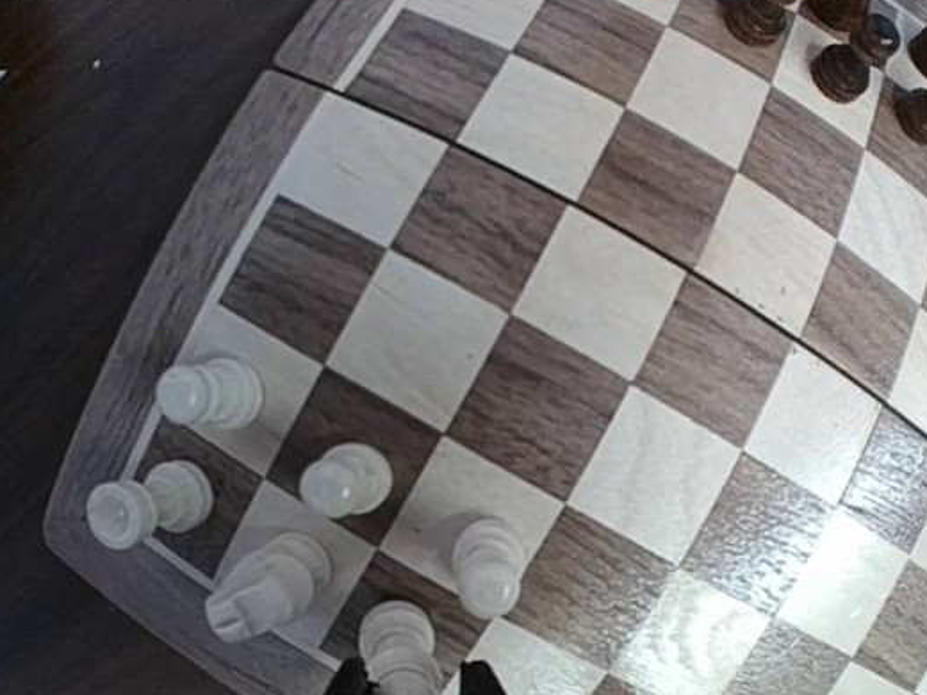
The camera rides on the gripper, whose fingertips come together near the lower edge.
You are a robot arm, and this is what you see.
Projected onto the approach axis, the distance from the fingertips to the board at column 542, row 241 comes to 6.6 cm.
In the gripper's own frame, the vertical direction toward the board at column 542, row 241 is up.
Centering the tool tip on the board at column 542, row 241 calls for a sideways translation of 2.7 cm right.
